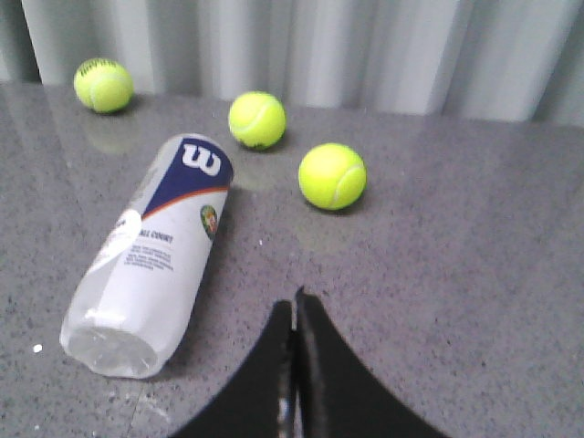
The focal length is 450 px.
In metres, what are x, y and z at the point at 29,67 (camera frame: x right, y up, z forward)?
(-0.377, 0.204, 0.659)

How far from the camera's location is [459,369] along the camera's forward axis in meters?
0.323

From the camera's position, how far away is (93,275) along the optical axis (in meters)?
0.283

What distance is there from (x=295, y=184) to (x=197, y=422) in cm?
42.8

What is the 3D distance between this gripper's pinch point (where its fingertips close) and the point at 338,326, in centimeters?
23.8

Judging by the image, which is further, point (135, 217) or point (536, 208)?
point (536, 208)

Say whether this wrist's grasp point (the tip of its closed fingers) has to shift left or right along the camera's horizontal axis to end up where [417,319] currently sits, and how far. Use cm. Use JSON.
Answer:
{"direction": "right", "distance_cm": 9.8}

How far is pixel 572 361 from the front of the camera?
332 mm

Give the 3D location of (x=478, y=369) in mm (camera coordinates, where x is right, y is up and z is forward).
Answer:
(135, -115, 324)

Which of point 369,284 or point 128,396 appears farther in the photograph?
point 369,284

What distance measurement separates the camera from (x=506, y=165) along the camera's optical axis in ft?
1.820

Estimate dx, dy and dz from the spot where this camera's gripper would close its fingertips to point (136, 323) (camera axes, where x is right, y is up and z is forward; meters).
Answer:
(-0.093, -0.035, 0.149)

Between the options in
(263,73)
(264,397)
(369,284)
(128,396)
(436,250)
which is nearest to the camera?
(264,397)

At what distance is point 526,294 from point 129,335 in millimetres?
318

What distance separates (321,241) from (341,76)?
320mm

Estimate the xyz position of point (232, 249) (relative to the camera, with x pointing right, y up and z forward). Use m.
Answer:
(-0.051, -0.037, 0.402)

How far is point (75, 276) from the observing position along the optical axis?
14.35 inches

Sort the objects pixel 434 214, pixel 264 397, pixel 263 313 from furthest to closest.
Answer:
pixel 434 214, pixel 263 313, pixel 264 397

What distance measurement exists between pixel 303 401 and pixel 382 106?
64.8 centimetres

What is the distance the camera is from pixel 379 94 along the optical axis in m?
0.688

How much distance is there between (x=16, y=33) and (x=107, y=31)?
0.405 ft

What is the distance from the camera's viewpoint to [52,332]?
12.73 inches

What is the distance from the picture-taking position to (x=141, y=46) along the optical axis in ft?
2.009

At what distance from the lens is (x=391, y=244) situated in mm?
423

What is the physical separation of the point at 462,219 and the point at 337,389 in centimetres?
42.4

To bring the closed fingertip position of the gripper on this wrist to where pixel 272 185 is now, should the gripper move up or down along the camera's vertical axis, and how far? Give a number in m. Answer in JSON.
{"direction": "up", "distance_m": 0.057}

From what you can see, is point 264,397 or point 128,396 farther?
point 128,396
